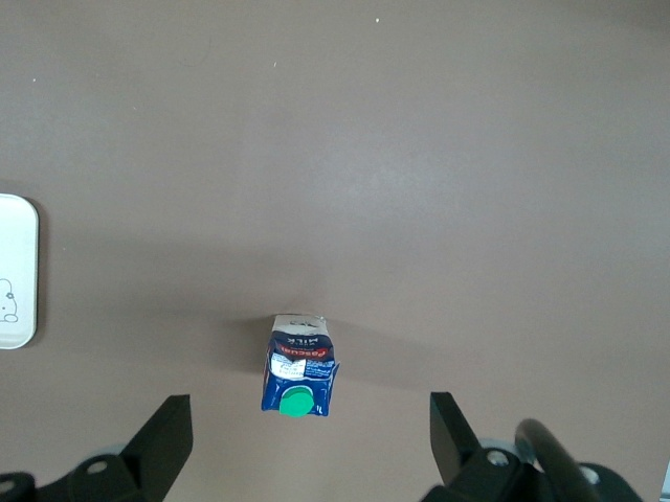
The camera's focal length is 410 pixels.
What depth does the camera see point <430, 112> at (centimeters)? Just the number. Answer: 58.7
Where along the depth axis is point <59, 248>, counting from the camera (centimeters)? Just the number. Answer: 57.6
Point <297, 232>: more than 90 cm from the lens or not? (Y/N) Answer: N
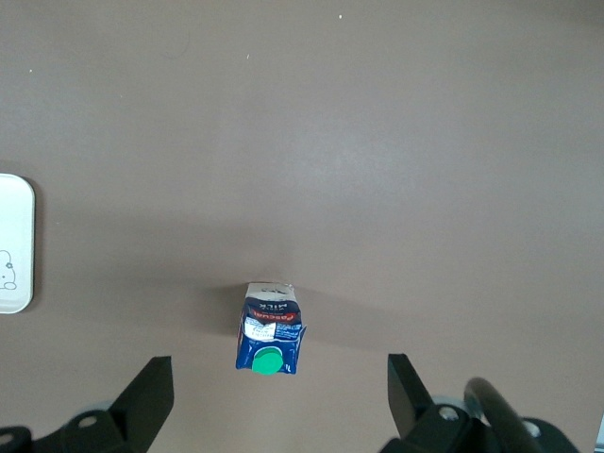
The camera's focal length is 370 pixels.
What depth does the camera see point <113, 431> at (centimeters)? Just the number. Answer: 9.9
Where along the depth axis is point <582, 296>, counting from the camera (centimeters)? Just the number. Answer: 64.4
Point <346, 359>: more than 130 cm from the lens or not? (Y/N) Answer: N
